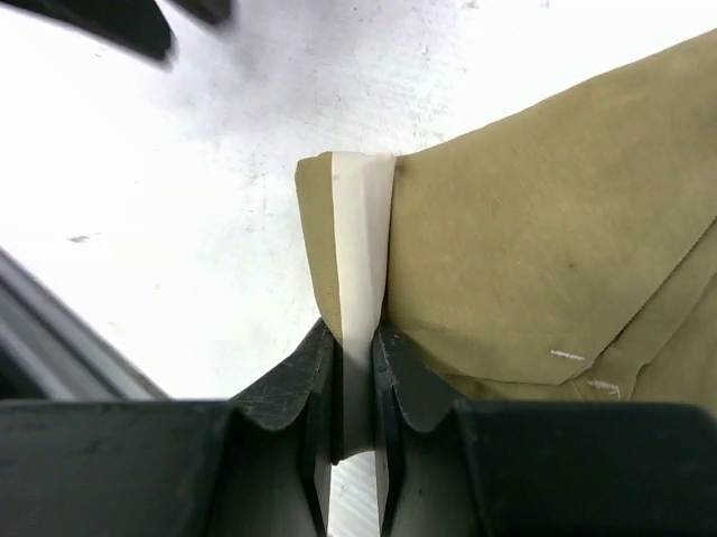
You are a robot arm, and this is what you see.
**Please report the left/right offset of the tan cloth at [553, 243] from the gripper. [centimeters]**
right: 5.7 centimeters

